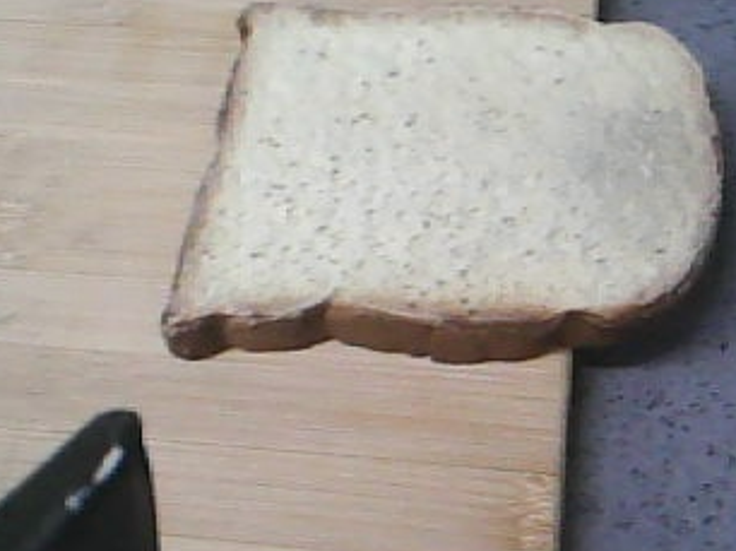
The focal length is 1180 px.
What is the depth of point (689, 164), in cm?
31.1
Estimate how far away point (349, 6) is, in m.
0.377
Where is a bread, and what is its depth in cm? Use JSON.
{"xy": [463, 186], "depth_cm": 31.3}
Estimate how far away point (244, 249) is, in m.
0.305
